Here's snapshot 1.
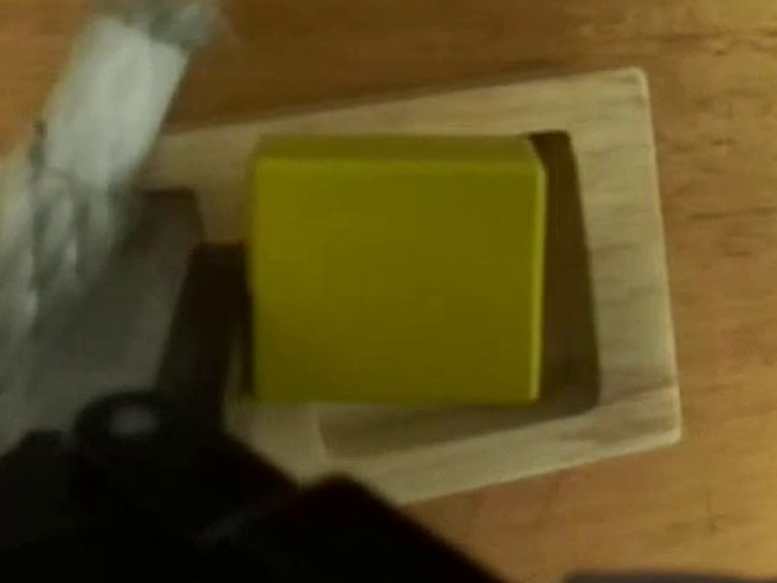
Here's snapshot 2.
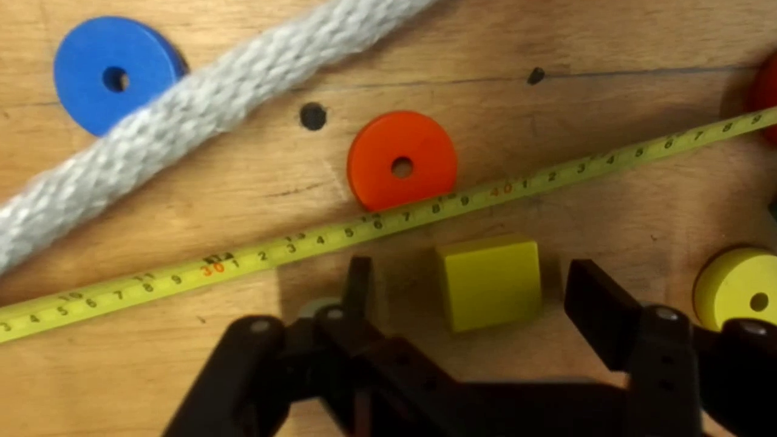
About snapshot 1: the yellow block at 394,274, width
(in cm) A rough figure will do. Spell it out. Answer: three centimetres
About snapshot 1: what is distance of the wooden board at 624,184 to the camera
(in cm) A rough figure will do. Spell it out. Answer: eighteen centimetres
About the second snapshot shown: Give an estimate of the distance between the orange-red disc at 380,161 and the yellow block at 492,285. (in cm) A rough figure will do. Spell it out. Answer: six centimetres
